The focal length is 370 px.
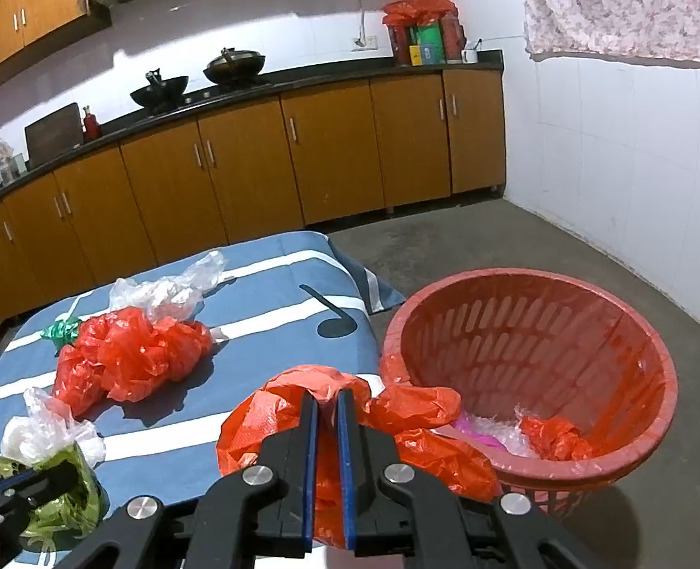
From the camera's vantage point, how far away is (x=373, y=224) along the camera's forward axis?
6.136ft

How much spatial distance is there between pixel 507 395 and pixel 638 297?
3.533 ft

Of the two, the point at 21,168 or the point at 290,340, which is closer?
the point at 290,340

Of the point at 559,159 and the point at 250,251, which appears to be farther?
the point at 559,159

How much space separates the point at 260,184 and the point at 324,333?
145.4cm

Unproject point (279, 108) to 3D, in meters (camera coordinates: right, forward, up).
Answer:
(-0.303, 1.514, 0.787)

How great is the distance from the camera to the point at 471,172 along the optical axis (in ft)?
6.208

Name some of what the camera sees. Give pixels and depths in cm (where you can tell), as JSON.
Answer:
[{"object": "red basket", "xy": [657, 350]}, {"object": "crumpled orange bag", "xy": [414, 442], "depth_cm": 12.3}]

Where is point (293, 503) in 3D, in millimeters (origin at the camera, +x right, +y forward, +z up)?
(-11, 66, -45)

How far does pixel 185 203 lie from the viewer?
158.9cm

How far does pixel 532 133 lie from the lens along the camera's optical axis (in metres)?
1.612

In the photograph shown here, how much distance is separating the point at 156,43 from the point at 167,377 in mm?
2188

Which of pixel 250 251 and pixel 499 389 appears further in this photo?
pixel 250 251

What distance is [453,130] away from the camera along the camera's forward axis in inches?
69.08

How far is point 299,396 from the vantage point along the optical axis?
0.383 ft

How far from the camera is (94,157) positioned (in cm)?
134.9

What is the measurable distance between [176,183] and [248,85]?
0.642 meters

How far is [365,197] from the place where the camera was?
1820 millimetres
